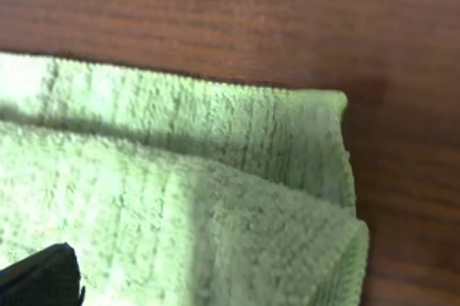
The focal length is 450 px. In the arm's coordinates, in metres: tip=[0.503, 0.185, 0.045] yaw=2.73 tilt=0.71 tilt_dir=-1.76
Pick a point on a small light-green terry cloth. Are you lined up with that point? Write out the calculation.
Small light-green terry cloth: pixel (29, 153)
Spot straight below the gripper: (303, 282)
Offset right in the picture ~ -0.101 m
Offset up in the picture ~ 0.039 m
Picture right, in the arm's axes = (cos(yaw), sin(yaw)) = (cos(2.73), sin(2.73)) = (-0.916, 0.400)
Picture up, in the arm's axes = (-sin(yaw), cos(yaw)) = (-0.400, -0.916)
Move = offset right * picture right + offset up * picture up = -0.101 * (-0.916, 0.400) + 0.039 * (-0.400, -0.916) = (0.077, -0.076) m
Goal = tip + move = (0.503, 0.185) + (0.077, -0.076) = (0.580, 0.109) m
Distance to move = sqrt(0.077**2 + (-0.076)**2) = 0.108 m
Lined up (within 0.02 m)? 0.108 >= 0.02, so no
